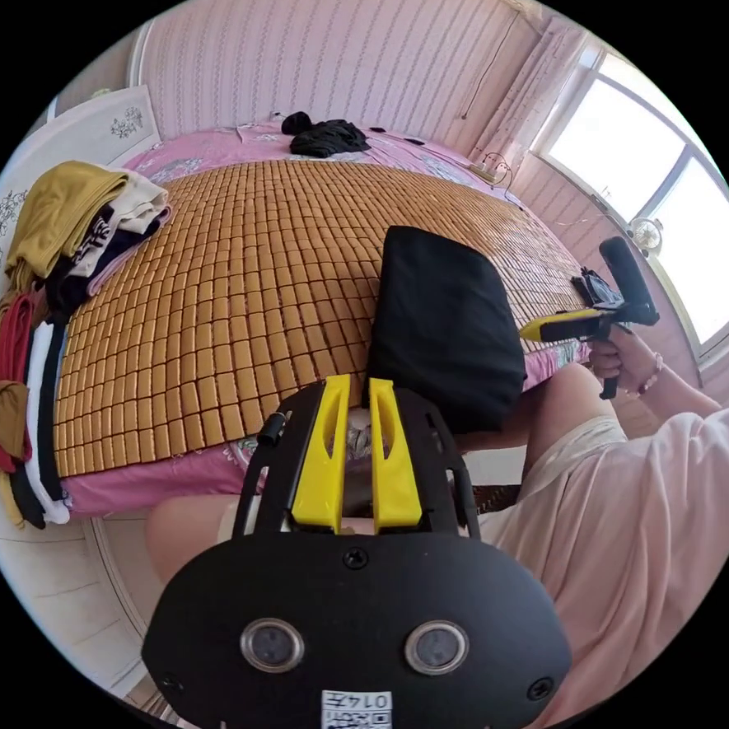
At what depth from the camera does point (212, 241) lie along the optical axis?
0.335 meters

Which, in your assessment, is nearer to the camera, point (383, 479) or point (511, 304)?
point (383, 479)

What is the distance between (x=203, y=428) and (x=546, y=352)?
2.009 ft

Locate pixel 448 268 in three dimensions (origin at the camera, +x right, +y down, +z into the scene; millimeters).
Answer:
(118, -136, 300)

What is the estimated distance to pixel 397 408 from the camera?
98 mm

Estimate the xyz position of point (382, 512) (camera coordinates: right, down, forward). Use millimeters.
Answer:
(5, 43, 59)

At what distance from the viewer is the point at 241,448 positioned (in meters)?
0.216

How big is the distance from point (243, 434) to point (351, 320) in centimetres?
19.7

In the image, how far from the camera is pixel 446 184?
74.7 cm

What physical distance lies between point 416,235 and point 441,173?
895mm

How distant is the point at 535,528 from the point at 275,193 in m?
0.724

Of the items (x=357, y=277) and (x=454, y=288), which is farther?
(x=357, y=277)

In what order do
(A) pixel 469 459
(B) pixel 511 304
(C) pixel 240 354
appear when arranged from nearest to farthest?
(C) pixel 240 354, (B) pixel 511 304, (A) pixel 469 459

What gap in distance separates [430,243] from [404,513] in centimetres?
34.9

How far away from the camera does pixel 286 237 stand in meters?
0.369

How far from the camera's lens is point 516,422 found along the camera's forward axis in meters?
0.496

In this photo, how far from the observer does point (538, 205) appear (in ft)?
4.065

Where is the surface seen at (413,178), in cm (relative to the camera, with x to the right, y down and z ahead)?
(17.8, -67.7, 67.5)

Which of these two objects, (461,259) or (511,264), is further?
(511,264)

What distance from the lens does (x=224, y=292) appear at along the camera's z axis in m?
0.288

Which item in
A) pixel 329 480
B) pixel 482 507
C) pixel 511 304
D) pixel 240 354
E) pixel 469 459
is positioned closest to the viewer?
pixel 329 480

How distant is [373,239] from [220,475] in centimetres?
46.0

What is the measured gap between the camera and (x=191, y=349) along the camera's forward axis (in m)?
0.242
